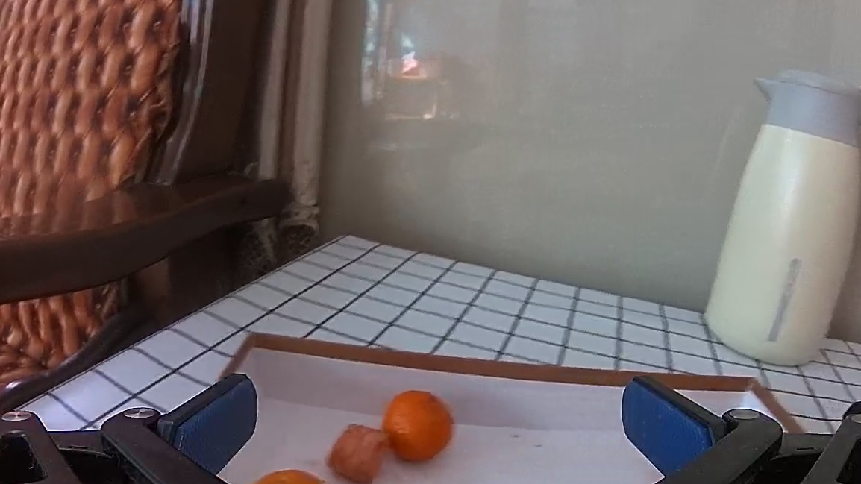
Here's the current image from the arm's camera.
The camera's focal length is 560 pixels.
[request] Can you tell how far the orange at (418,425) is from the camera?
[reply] 29.0cm
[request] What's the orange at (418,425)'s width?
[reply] 3.6cm
